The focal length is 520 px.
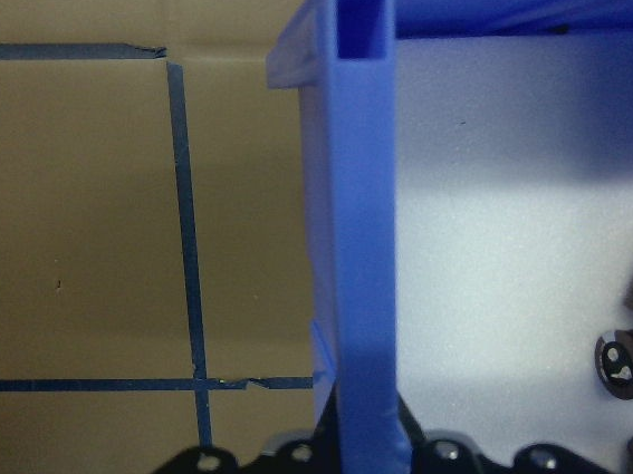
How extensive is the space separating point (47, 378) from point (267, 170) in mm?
232

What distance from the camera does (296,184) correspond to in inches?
13.91

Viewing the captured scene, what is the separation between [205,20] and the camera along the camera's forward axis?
0.326m

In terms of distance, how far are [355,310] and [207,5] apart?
11.26 inches

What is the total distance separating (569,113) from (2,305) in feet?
1.273

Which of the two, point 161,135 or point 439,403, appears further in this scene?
point 161,135

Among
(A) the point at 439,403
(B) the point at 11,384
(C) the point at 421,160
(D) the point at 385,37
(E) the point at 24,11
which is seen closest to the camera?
(D) the point at 385,37

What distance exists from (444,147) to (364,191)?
15.5cm

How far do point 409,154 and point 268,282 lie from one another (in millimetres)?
172

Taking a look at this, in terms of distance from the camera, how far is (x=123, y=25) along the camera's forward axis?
327mm

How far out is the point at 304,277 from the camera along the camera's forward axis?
1.217ft

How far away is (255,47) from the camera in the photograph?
330mm

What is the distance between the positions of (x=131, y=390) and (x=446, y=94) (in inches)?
12.45

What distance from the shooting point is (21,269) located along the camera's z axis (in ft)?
1.217

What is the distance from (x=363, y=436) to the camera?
0.108 meters

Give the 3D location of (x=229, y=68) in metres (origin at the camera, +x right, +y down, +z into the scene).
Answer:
(-0.056, -0.109, 0.333)

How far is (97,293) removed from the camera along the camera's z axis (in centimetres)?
37.5

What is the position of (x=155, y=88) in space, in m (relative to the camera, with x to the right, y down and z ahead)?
(-0.105, -0.097, 0.337)

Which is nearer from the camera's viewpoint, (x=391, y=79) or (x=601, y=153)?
(x=391, y=79)

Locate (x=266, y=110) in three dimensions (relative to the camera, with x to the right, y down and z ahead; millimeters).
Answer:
(-33, -83, 340)

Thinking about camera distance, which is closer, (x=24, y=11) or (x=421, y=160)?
(x=421, y=160)

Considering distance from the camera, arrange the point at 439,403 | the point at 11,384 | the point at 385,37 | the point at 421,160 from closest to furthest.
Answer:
1. the point at 385,37
2. the point at 421,160
3. the point at 439,403
4. the point at 11,384

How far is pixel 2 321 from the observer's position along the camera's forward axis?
382 mm
